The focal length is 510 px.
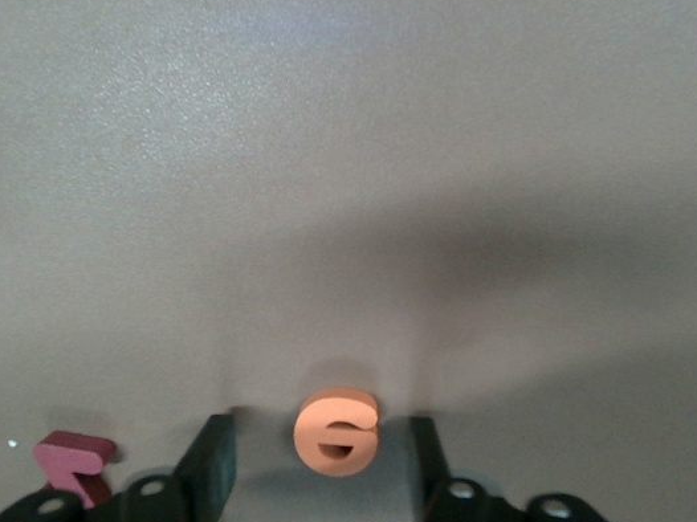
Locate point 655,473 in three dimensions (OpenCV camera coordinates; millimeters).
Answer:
(95, 66, 156)

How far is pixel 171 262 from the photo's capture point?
0.509 feet

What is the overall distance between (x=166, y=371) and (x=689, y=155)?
0.545 feet

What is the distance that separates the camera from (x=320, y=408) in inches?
5.97

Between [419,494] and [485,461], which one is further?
[485,461]

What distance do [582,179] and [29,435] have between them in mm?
190

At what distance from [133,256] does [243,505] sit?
88mm

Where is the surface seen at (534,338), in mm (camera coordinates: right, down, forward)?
(55, 23, 151)

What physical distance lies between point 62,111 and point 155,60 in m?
0.03

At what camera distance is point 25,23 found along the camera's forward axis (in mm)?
147

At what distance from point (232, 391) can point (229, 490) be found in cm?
2.9

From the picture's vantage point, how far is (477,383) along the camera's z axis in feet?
0.51

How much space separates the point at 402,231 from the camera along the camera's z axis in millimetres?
149

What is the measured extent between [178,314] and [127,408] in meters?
0.04

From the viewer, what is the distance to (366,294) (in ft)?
0.50

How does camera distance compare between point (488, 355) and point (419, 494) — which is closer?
point (419, 494)

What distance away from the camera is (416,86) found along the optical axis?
0.14m

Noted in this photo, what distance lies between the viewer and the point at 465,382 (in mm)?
155

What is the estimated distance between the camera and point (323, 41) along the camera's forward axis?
0.14 metres

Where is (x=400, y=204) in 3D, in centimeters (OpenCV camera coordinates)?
(1.5, -1.6, 14.7)
